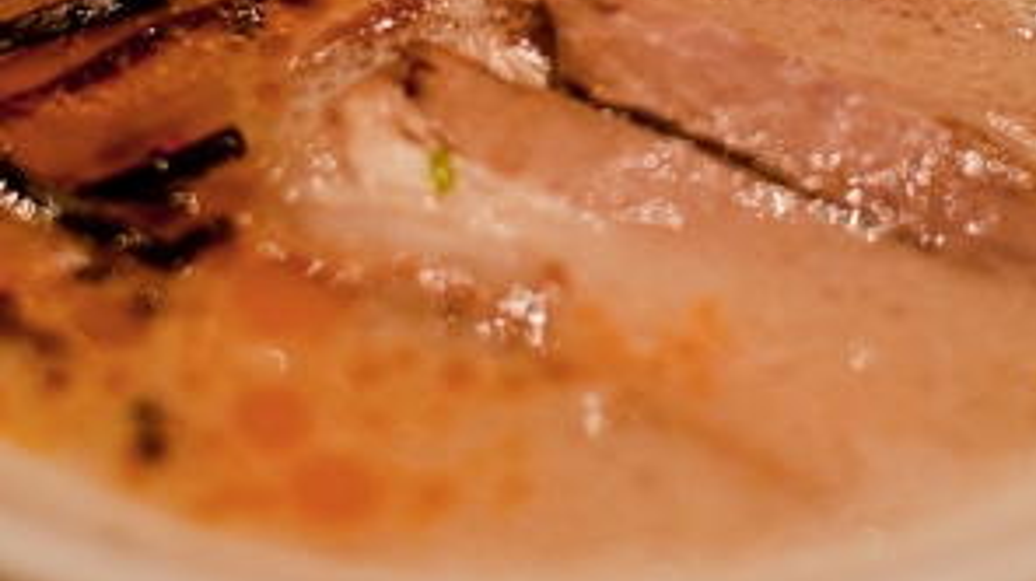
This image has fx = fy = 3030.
the pork belly slice @ <607, 267> depth (from camera) (cm):
30.6
pixel <113, 295> depth (from camera) (cm):
30.8
the chashu slice @ <806, 96> depth (from camera) (cm):
31.8
pixel <19, 68> depth (from camera) (cm):
32.6
pixel <225, 162> depth (from camera) (cm):
31.8
pixel <705, 519> depth (from camera) (cm):
28.4
